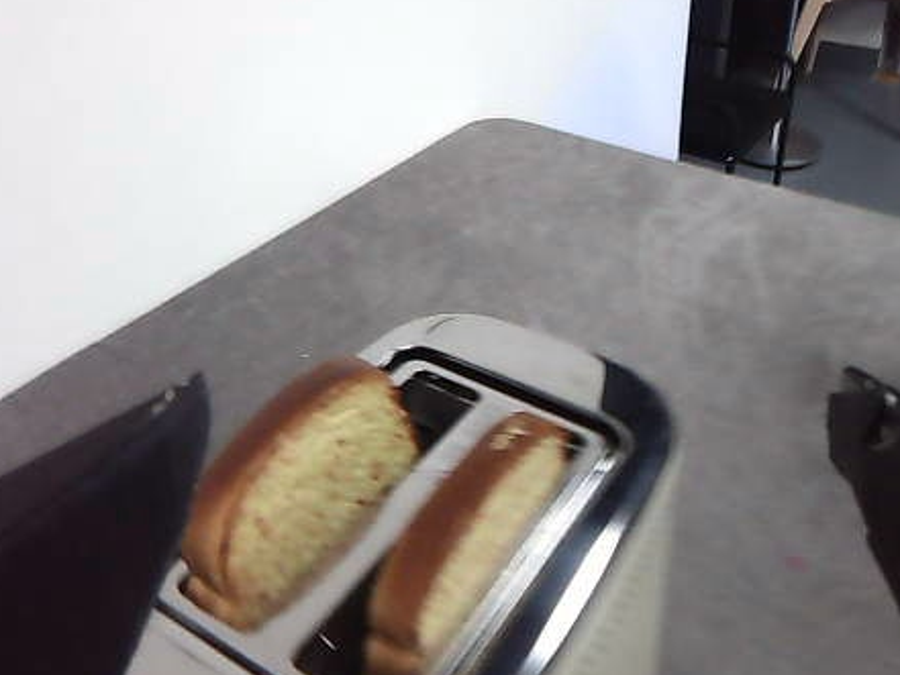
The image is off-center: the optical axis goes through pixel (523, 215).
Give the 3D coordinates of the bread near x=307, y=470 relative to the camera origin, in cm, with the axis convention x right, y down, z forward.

(-8.0, 9.5, 34.5)

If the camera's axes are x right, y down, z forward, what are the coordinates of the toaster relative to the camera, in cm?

(1.4, 13.9, 31.4)

